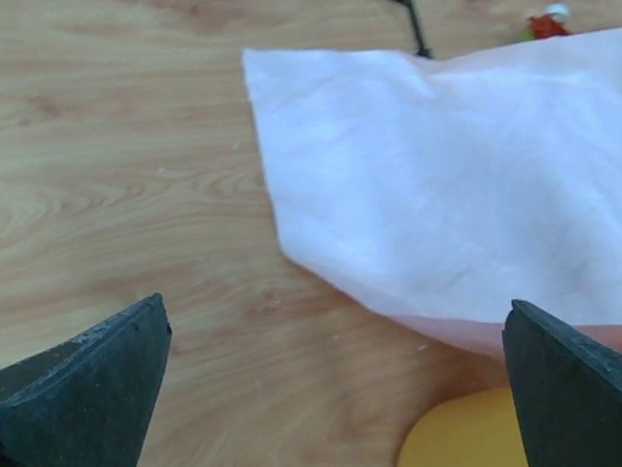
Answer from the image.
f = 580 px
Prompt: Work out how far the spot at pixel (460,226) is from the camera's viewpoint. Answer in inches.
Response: 20

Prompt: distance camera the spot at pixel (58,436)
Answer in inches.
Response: 4

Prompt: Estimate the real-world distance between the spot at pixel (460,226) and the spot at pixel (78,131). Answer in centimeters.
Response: 32

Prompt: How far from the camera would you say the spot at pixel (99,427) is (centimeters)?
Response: 11

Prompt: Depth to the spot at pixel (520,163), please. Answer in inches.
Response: 22

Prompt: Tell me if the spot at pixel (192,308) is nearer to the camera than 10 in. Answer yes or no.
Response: no

